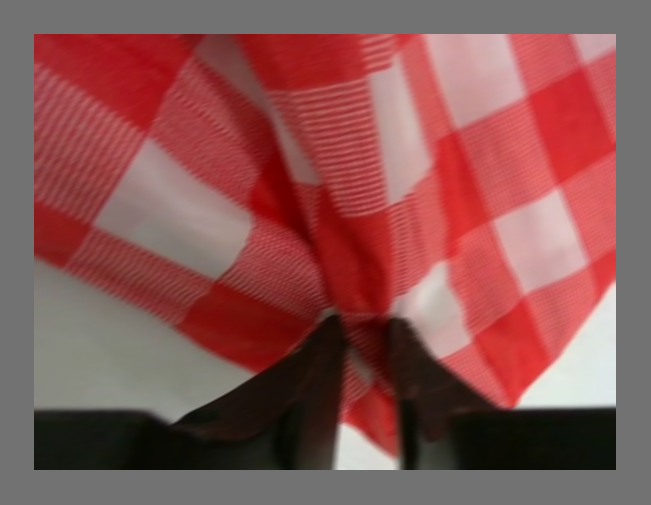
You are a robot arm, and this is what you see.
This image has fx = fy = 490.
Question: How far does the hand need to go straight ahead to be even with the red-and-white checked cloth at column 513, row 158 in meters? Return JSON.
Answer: {"result_m": 0.059}

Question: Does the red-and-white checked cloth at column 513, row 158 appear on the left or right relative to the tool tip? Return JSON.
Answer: {"result": "right"}

